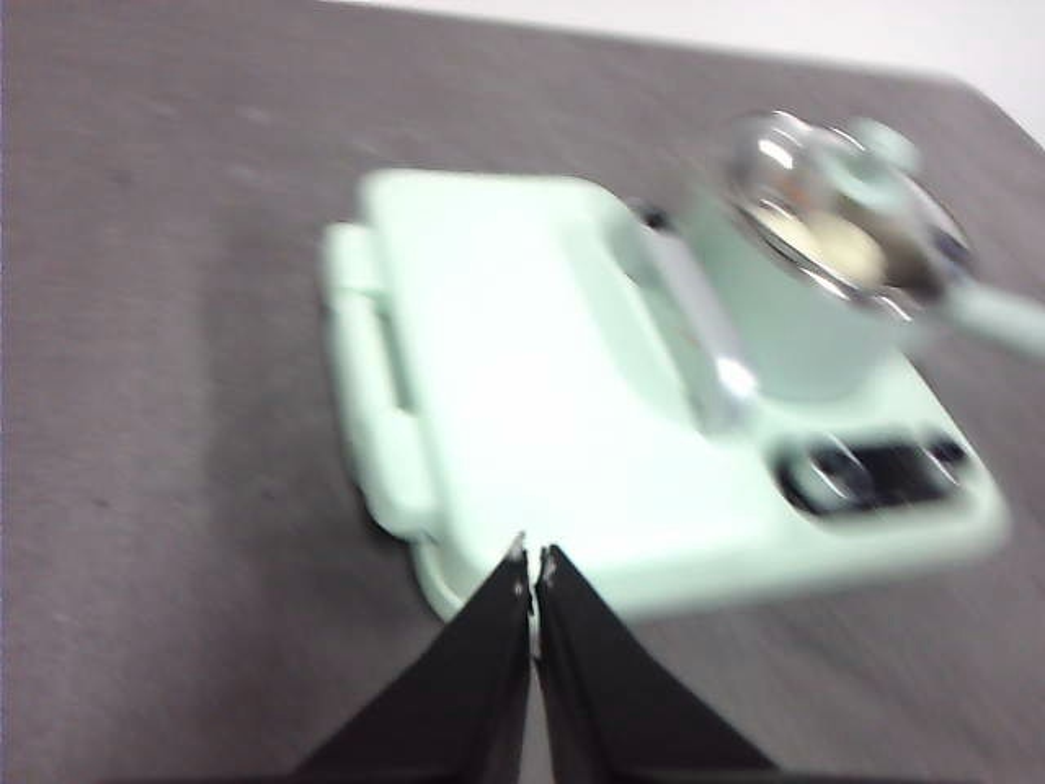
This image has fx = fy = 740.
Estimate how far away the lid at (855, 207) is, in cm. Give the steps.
True span ≈ 15.1 cm
Endpoints: (738, 130), (958, 276)
Span in the image = √((958 − 738)² + (276 − 130)²) = 264 px
Depth = focal length × true span ÷ span in the image = 740 × 15.1 ÷ 264 = 42.3 cm
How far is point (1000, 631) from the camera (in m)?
0.45
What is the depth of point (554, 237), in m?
0.43
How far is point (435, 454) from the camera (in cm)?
31.9
